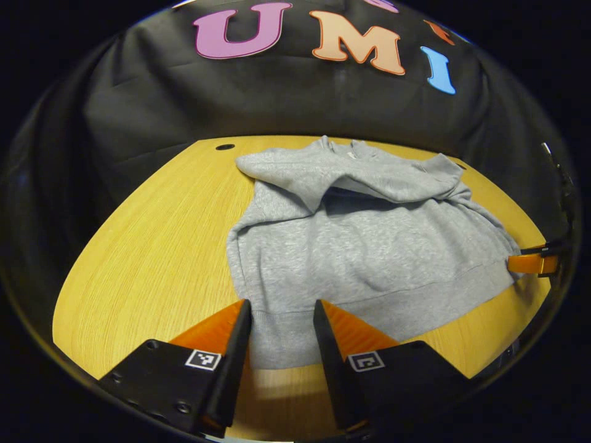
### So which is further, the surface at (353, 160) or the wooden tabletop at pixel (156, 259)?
The surface at (353, 160).

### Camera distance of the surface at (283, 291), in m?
Roughly 0.151 meters.

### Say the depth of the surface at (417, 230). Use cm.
Roughly 20.8 centimeters.

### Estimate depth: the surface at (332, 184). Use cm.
Roughly 19.7 centimeters.

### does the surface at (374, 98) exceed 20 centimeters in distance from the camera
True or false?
True.

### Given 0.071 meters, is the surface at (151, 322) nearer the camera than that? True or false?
False.

